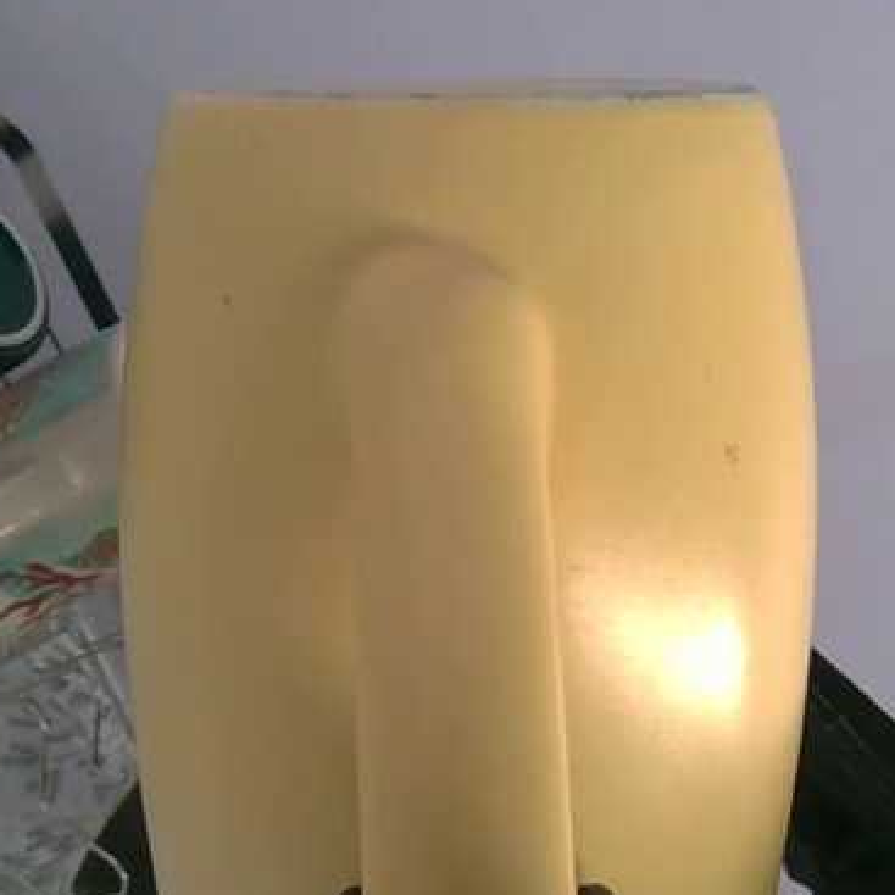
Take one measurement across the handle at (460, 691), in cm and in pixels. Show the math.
Actual size ≈ 1.3 cm
Endpoints: (356, 697), (558, 687)
Apparent size = √((558 − 356)² + (697 − 687)²) = 202 px
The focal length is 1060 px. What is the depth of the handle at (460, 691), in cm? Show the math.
Depth = focal length × actual size / apparent size = 1060 × 1.3 / 202 = 6.8 cm
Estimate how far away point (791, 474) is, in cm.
9.4
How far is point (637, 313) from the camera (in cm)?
8.2
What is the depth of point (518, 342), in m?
0.073
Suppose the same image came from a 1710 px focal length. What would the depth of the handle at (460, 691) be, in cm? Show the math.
Depth = focal length × actual size / apparent size = 1710 × 1.3 / 202 = 11.0 cm
